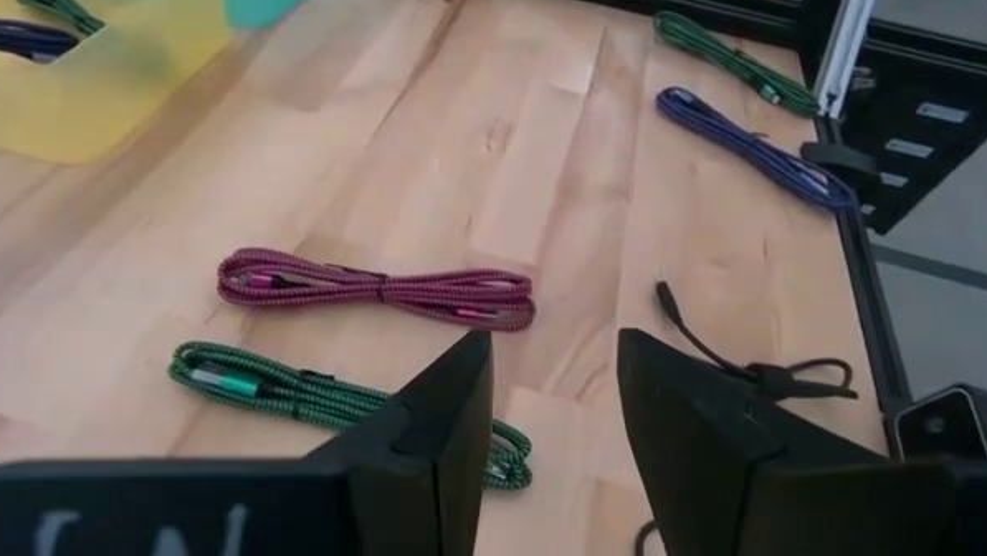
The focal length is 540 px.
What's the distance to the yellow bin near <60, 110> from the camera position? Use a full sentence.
From the lens, the yellow bin near <60, 110> is about 12 inches away.
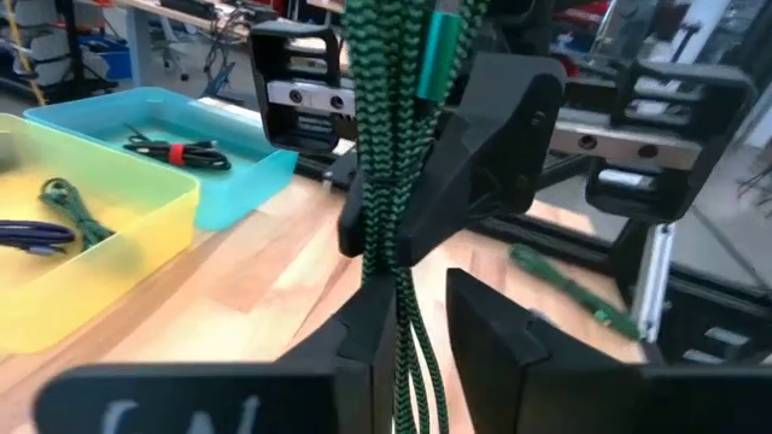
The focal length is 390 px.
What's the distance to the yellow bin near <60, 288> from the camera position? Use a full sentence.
From the lens, the yellow bin near <60, 288> is about 11 inches away.
